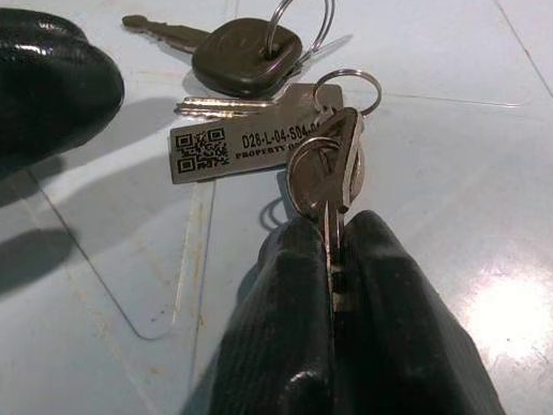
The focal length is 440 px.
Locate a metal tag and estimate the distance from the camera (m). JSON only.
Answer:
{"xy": [240, 145], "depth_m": 0.121}

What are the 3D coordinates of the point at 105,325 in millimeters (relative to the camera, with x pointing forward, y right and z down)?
(94, -37, 26)

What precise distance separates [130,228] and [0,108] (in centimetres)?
4.2

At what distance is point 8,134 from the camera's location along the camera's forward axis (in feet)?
0.264

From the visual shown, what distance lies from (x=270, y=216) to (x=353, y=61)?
7.4 centimetres

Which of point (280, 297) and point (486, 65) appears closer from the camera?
point (280, 297)

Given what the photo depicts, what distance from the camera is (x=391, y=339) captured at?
0.210 feet

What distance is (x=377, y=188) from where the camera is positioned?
0.116 m

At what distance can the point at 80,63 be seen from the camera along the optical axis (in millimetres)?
87

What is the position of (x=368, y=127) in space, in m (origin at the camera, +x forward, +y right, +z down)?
(0.132, 0.028, -0.025)

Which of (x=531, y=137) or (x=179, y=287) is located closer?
(x=179, y=287)

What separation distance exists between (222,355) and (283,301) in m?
0.013

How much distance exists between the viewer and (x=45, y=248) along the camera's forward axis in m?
0.107

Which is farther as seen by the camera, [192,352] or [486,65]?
[486,65]

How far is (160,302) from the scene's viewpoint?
0.098m

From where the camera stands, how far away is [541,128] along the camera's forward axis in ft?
0.438

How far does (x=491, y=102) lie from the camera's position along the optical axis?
5.54 inches

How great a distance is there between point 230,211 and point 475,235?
6.4 centimetres
